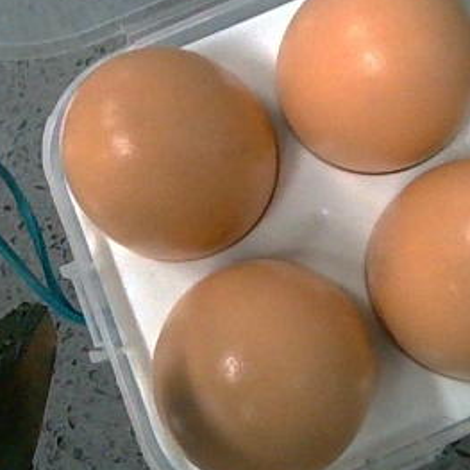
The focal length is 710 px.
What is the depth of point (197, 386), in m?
0.121
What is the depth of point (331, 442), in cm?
12.0
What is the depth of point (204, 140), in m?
0.129
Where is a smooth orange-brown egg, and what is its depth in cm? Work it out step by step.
Pixel: (263, 370)
Endpoints: (162, 323), (361, 422)
Apparent size = sqrt((361 - 162)**2 + (422 - 323)**2) = 222 px
Real size ~ 4.0 cm
Depth = focal length * real size / apparent size = 710 * 4.0 / 222 = 12.8 cm
